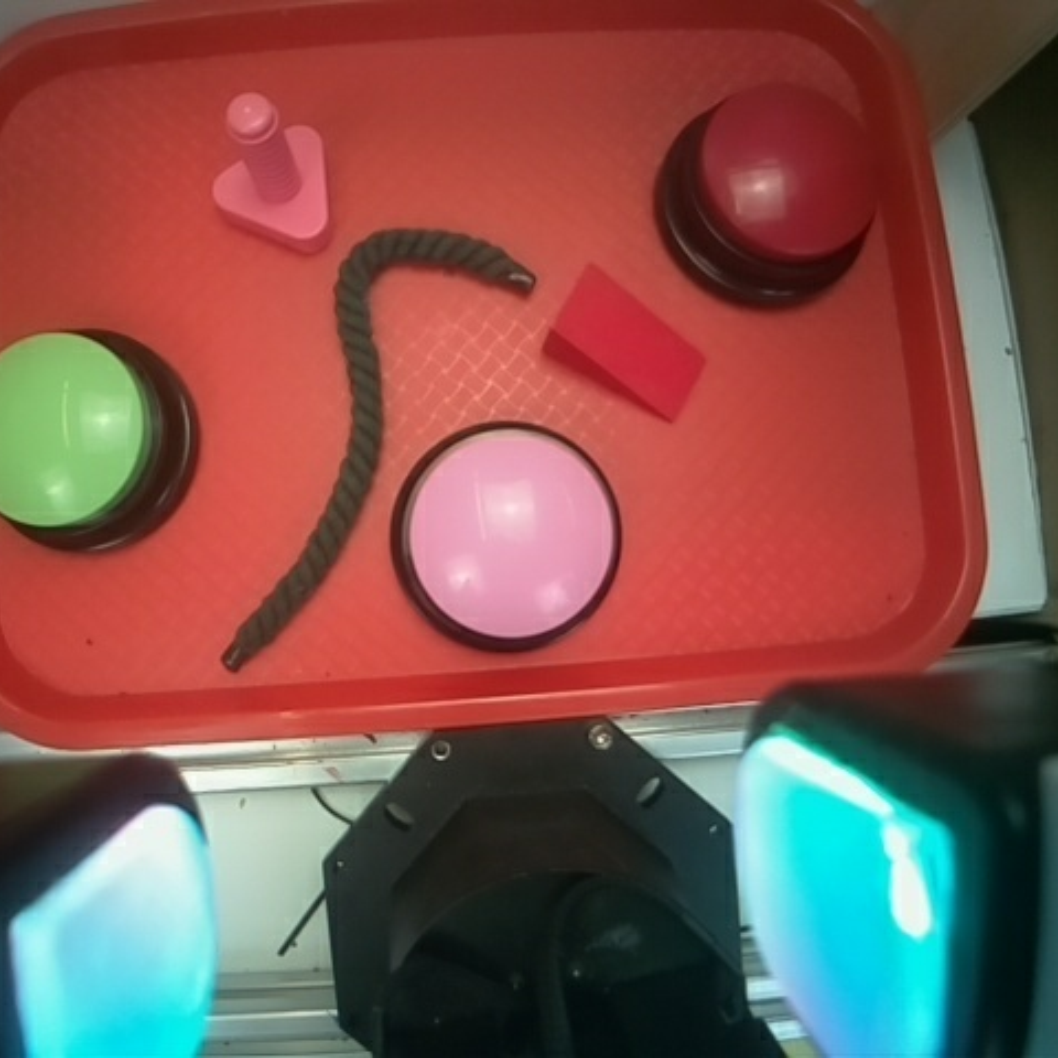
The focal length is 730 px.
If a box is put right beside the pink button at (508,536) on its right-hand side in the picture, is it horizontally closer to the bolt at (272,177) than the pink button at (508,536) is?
no
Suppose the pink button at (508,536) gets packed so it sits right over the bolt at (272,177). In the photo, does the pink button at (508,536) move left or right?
left
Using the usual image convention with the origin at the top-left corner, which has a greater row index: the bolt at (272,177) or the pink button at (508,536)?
the pink button
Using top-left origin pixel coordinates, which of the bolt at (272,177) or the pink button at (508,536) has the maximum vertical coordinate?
the pink button
